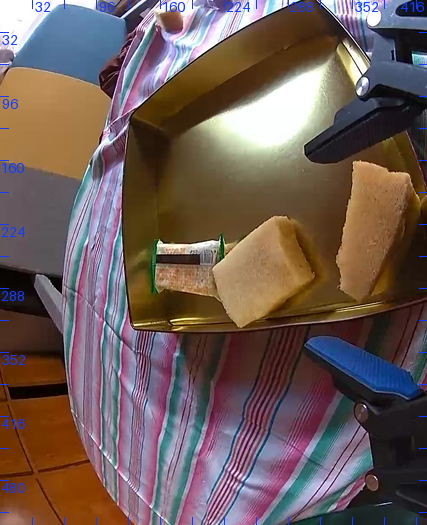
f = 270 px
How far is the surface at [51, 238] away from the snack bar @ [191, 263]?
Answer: roughly 33.6 inches
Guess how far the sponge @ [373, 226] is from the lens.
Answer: Roughly 4.5 inches from the viewpoint.
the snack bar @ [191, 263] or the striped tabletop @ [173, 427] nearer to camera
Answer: Going with the snack bar.
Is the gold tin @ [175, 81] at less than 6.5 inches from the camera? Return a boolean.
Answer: False
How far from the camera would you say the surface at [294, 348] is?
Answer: Its depth is about 7.9 inches.
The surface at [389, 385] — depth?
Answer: 2.5 inches from the camera.
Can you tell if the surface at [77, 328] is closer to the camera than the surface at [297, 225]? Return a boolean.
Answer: False
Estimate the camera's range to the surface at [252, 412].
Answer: Maybe 8.7 inches.
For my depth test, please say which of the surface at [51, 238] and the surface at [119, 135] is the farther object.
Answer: The surface at [51, 238] is deeper.
